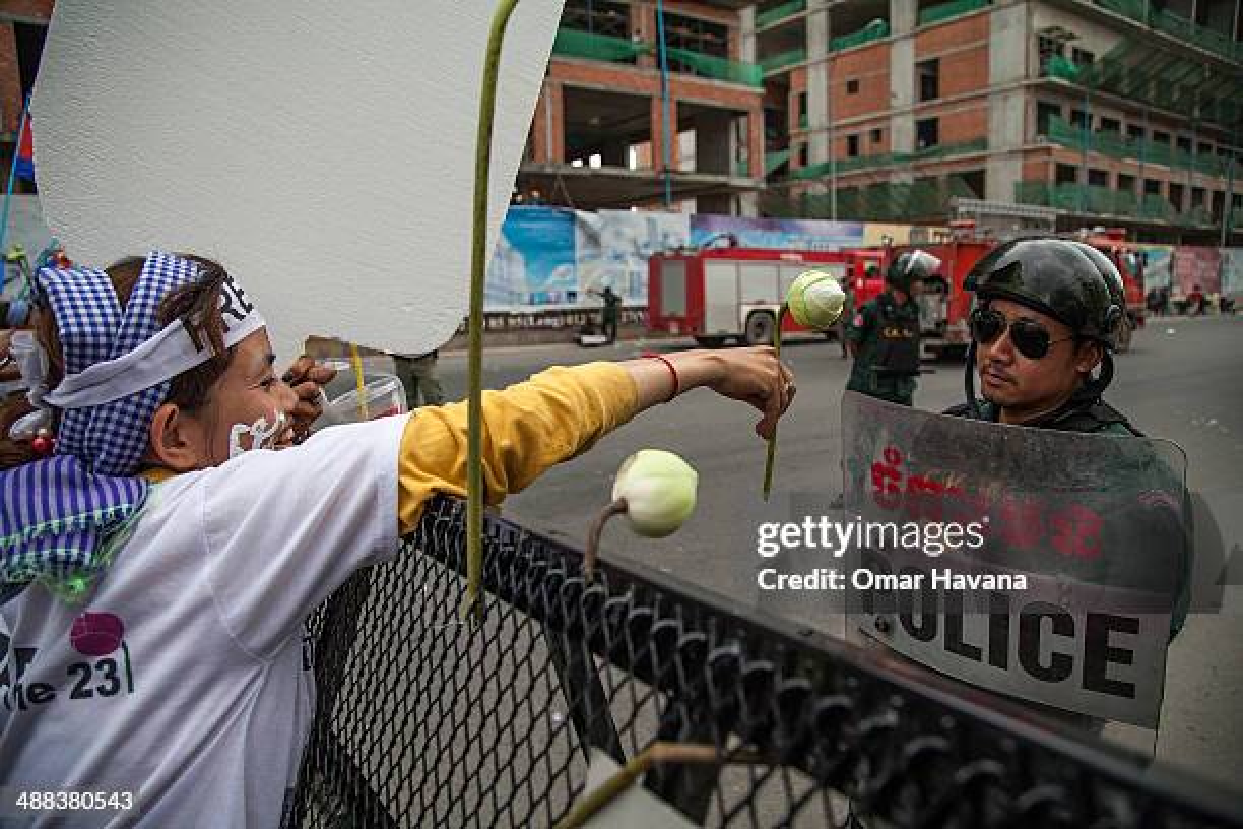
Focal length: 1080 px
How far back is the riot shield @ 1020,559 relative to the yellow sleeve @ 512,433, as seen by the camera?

Approx. 1.2 feet.

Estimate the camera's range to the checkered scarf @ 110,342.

Approx. 4.9 feet.

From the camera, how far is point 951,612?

Approx. 6.1 feet.

